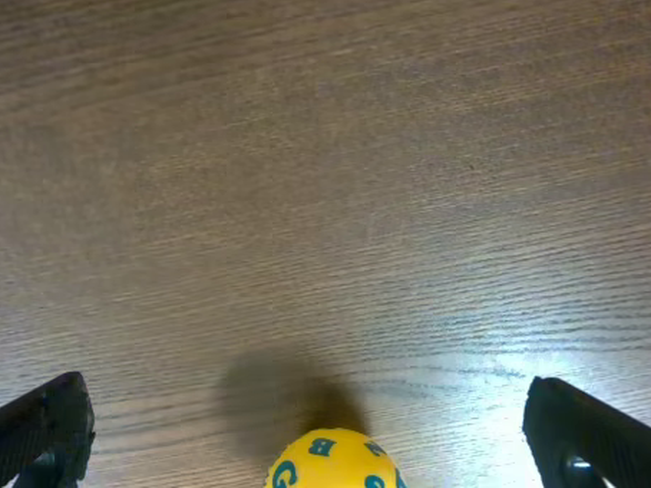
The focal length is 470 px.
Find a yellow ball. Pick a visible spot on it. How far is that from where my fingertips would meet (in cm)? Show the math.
Where the fingertips would meet: at (313, 399), depth ≈ 9.5 cm
Yellow ball: at (333, 460), depth ≈ 19.3 cm
Ahead = object depth − fingertip depth = 19.3 − 9.5 = 9.8 cm
Right of the fingertips ≈ 0.8 cm
Down from the fingertips ≈ 6.2 cm
Distance = √(ahead² + right² + down²) = √(9.8² + 0.8² + 6.2²) = 11.6 cm
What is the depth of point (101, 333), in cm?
22.6
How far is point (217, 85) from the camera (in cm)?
20.5
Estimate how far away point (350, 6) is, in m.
0.20
